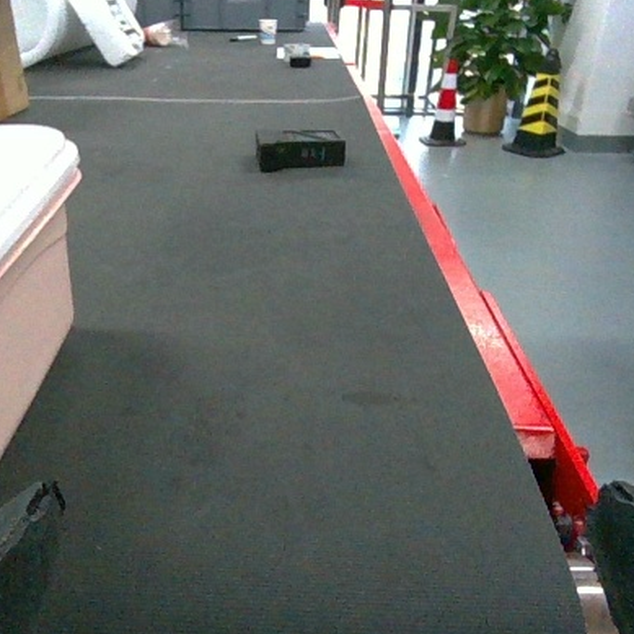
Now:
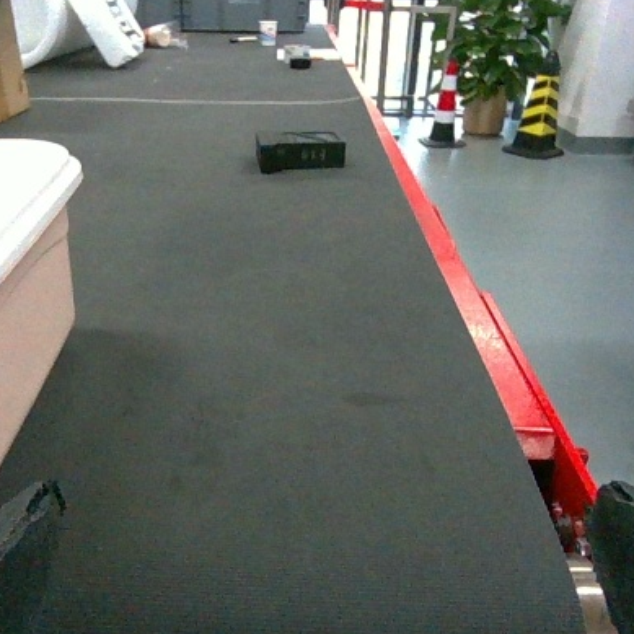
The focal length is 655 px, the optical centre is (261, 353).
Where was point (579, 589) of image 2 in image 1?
[580, 588]
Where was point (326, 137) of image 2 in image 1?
[326, 136]
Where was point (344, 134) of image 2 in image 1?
[344, 133]
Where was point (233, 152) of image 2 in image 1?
[233, 150]
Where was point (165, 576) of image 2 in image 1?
[164, 576]
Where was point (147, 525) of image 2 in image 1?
[146, 525]
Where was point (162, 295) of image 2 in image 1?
[161, 294]
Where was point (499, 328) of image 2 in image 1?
[499, 327]
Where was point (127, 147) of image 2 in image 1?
[127, 146]
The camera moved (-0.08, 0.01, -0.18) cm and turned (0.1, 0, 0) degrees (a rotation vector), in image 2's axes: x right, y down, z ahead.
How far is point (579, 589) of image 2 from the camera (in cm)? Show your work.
Match in image 1: (580, 588)
Lens distortion: small
Without the rotation = (580, 588) rotated by (-0.1, 0, 0) degrees = (580, 589)
Parallax in x = 580 − 579 = 1 px, too small to triangulate
Depth ≈ 35.3 cm
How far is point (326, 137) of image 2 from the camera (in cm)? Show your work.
Match in image 1: (326, 136)
Lens distortion: small
Without the rotation = (326, 136) rotated by (-0.1, 0, 0) degrees = (326, 137)
Parallax in x = 326 − 326 = 0 px, too small to triangulate
Depth ≈ 102.5 cm
